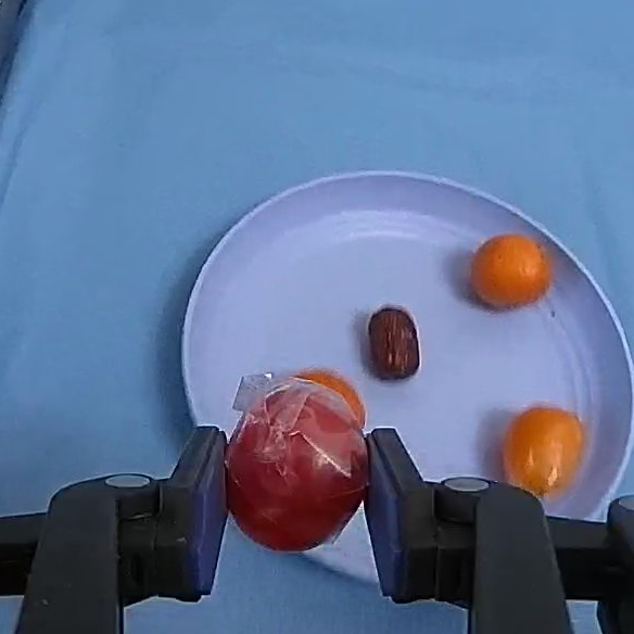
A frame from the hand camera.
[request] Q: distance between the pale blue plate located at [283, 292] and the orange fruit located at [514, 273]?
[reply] Approximately 4 in
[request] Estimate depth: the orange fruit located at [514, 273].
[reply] Approximately 14 in
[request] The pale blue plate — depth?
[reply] Approximately 14 in
